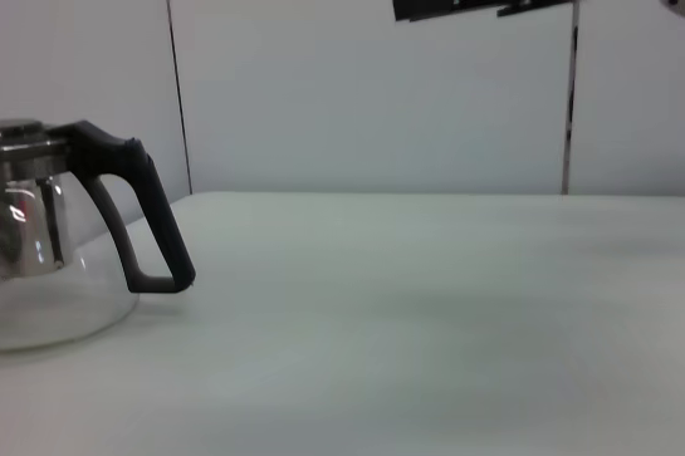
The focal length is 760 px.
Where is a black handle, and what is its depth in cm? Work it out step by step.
Position in the image: (98, 153)
Edges: (90, 123), (174, 291)
Span in the image = √((174 − 90)² + (291 − 123)²) = 188 px
Physical span ≈ 10.7 cm
Distance = focal length × physical span ÷ span in the image = 760 × 10.7 ÷ 188 = 43.3 cm
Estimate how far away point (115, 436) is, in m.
0.342
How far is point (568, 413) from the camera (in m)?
0.339
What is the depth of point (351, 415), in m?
0.348
